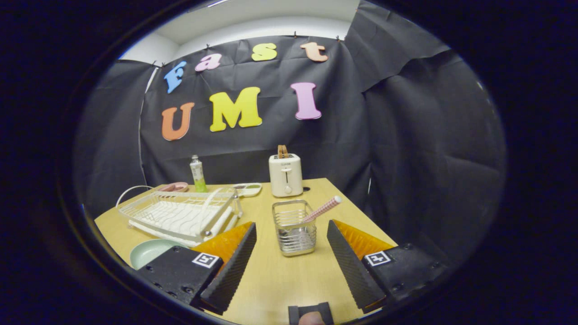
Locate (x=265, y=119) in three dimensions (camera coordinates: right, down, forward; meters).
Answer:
(-0.134, -0.273, 0.774)

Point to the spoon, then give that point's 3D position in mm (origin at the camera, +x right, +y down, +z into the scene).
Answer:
(322, 209), at (48, 78, 197)

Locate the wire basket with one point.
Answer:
(294, 228)

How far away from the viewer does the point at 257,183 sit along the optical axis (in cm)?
69.7

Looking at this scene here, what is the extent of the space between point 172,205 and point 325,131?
85.9cm

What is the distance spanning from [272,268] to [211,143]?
0.805 metres

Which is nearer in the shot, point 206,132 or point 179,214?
point 179,214

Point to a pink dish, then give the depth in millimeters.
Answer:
(174, 186), 661 millimeters

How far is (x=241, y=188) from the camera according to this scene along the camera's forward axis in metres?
0.617

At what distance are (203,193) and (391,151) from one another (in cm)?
85.1

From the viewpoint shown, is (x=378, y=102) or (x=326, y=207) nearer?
(x=326, y=207)

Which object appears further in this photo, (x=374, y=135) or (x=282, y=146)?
(x=374, y=135)

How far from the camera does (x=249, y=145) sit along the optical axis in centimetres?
78.6

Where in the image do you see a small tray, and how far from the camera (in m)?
[247, 188], 0.638 m

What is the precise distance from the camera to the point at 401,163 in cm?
53.8

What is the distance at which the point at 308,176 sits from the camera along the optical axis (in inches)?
32.24

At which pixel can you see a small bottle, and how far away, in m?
(197, 174), 0.574 m

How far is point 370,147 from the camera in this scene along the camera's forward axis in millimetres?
803

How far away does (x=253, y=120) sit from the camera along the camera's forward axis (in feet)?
2.532

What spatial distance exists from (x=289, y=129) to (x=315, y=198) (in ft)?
1.533

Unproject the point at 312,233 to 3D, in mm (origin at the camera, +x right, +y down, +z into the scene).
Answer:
(38, 133, 211)

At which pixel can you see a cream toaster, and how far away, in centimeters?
(285,175), 50.5 centimeters

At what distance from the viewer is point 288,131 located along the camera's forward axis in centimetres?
78.6
